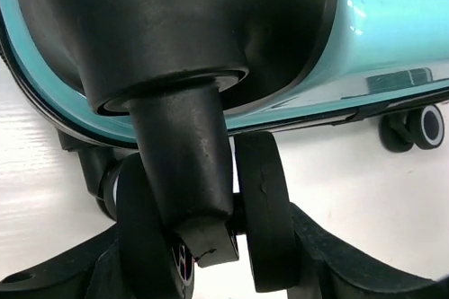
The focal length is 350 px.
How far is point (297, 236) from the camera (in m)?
0.103
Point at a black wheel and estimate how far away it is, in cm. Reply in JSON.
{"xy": [272, 242], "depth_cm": 9.6}
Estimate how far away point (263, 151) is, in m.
0.103
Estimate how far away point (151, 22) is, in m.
0.071
